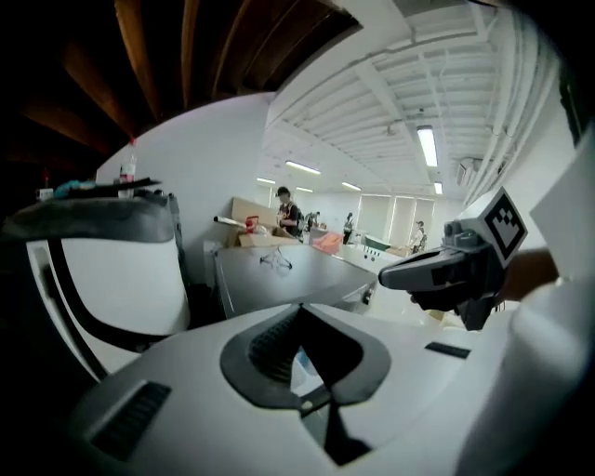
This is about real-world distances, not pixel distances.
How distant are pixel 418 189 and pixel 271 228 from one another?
552.7cm

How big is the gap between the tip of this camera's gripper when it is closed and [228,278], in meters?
0.381

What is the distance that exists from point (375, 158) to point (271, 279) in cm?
399.9

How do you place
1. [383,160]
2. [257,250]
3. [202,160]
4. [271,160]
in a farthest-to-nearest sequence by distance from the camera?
1. [271,160]
2. [383,160]
3. [202,160]
4. [257,250]

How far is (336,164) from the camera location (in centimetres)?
398.3

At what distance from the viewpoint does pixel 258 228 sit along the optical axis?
111.0 cm

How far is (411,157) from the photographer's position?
239.3 cm

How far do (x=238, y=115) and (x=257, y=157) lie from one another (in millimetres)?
544

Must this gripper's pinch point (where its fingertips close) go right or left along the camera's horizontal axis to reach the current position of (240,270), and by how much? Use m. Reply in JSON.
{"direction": "left", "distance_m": 0.213}

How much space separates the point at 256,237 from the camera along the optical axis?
992 millimetres

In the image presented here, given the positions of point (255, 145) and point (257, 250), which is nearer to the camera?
point (257, 250)

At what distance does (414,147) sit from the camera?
66.81 inches

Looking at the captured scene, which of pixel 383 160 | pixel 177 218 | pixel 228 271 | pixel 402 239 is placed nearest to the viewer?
pixel 228 271

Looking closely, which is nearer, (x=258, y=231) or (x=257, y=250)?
(x=257, y=250)

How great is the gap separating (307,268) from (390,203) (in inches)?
259.69

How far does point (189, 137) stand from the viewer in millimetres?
1003

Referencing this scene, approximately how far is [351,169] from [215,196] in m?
4.294

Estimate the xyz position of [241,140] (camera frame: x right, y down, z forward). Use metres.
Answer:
(-0.644, -1.094, 1.361)

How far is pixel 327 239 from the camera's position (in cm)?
411.5

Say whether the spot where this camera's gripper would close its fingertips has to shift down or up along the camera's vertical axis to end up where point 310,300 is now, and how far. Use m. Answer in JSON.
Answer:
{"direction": "down", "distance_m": 0.120}

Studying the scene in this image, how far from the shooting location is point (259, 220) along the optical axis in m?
1.618

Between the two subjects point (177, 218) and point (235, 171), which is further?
point (235, 171)

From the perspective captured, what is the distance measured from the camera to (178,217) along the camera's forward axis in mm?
954

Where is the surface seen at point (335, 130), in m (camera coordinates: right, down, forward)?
(0.713, -2.010, 2.247)

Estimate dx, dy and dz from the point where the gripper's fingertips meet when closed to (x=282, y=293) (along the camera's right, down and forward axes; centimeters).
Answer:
(-5.1, 10.8, 26.8)

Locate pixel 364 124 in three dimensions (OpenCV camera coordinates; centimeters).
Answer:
(111.5, -186.1, 182.3)

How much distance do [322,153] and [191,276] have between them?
389.7cm
